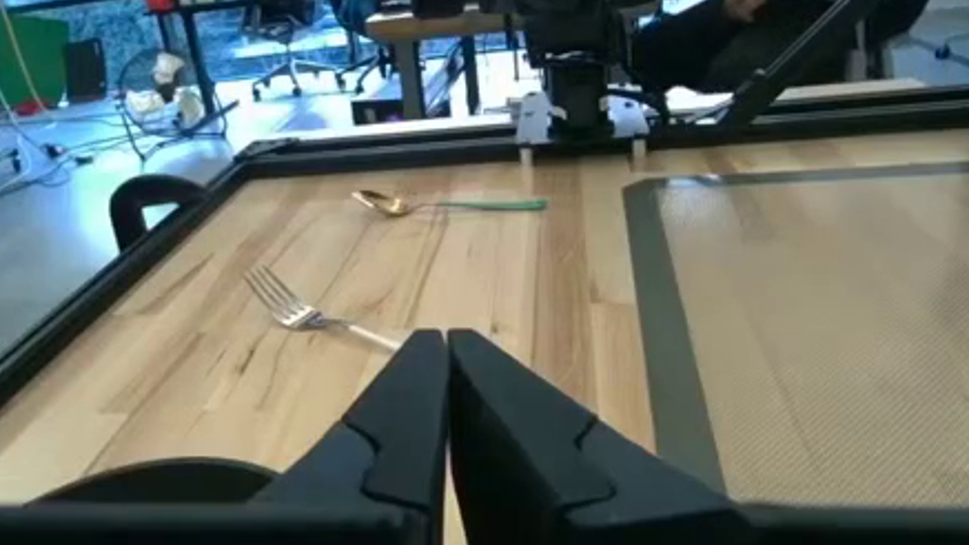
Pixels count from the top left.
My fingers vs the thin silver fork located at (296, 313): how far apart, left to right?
7.3 cm to the left
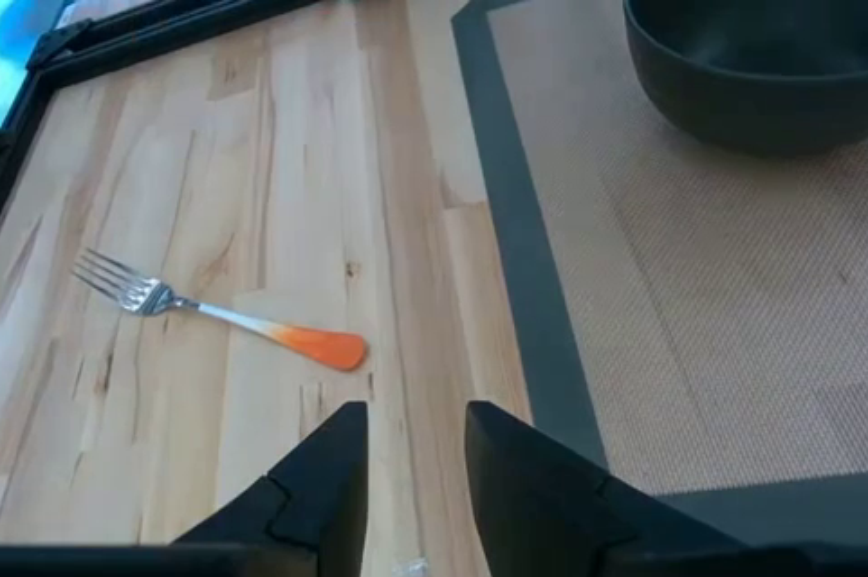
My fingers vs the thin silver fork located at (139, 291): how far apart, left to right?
16.3 cm to the left
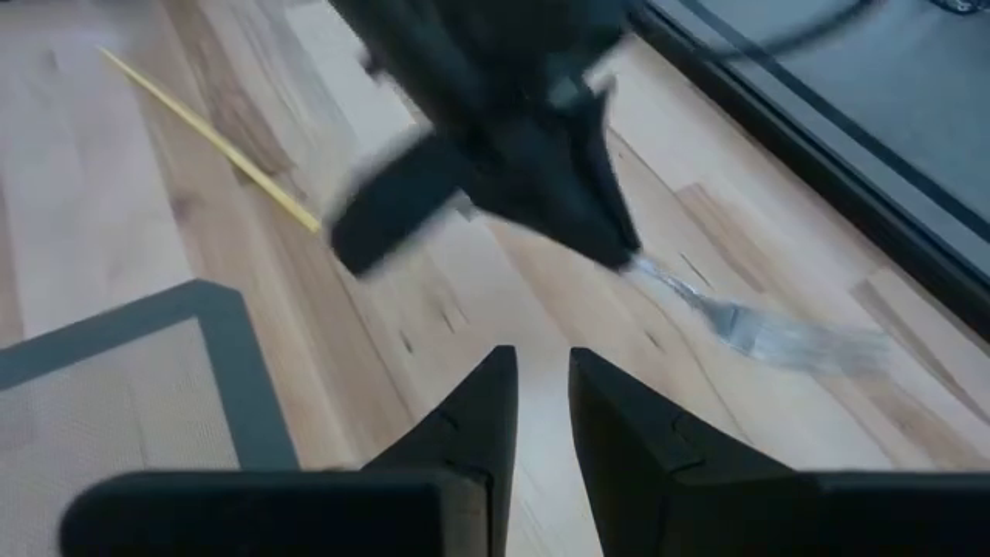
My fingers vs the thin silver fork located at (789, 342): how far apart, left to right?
16.1 cm to the right
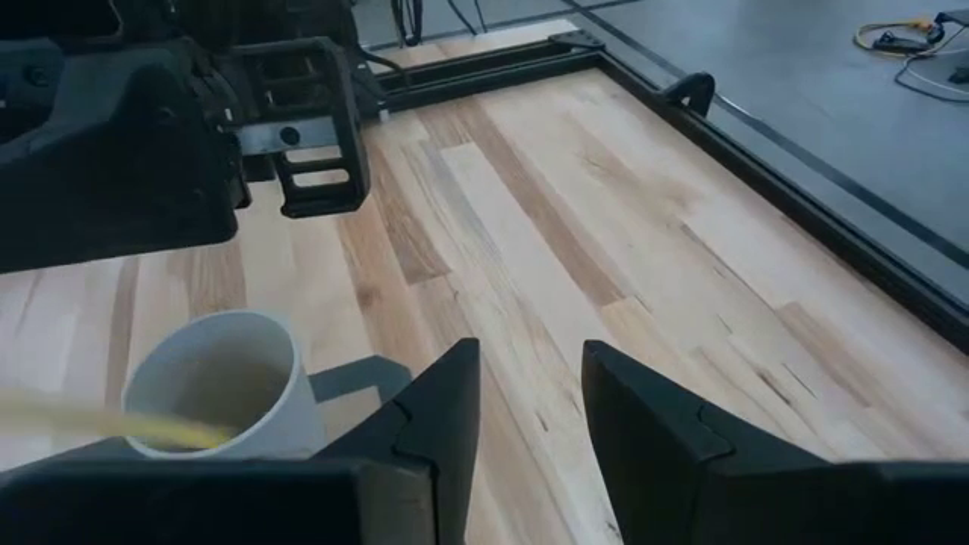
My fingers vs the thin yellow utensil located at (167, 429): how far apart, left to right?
15.0 cm to the left
